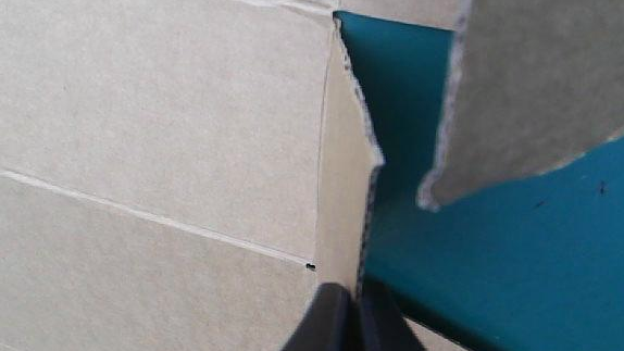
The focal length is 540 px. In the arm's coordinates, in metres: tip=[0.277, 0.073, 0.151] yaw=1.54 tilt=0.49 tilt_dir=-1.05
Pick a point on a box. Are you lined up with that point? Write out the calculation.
Box: pixel (164, 140)
Going straight down, the gripper lands at: (439, 170)
Error right in the image ~ -0.111 m
Error up in the image ~ -0.016 m (measured parallel to the ground, though from here the point appears above the landing spot)
Image right, in the arm's axes = (cos(yaw), sin(yaw)) = (cos(1.54), sin(1.54)) = (0.031, 1.000)
Image up, in the arm's axes = (-sin(yaw), cos(yaw)) = (-1.000, 0.031)
Move = error right * image right + error up * image up = -0.111 * (0.031, 1.000) + (-0.016) * (-1.000, 0.031) = (0.013, -0.111) m
Goal = tip + move = (0.277, 0.073) + (0.013, -0.111) = (0.290, -0.038) m
Length of the move = sqrt(0.013**2 + (-0.111)**2) = 0.112 m
Lined up (within 0.02 m)? 0.112 >= 0.02, so no
